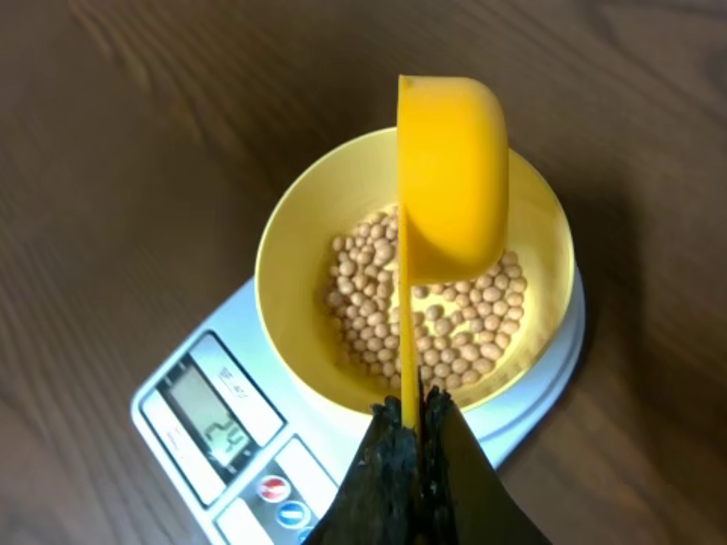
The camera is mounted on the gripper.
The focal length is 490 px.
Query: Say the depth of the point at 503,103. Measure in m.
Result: 0.301 metres
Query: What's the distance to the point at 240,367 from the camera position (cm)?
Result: 25.0 centimetres
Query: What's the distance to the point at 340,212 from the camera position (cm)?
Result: 22.5 centimetres
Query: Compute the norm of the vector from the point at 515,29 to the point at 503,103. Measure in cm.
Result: 6.4 centimetres
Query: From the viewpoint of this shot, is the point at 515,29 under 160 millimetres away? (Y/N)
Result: N
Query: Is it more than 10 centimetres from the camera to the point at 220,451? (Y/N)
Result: Y
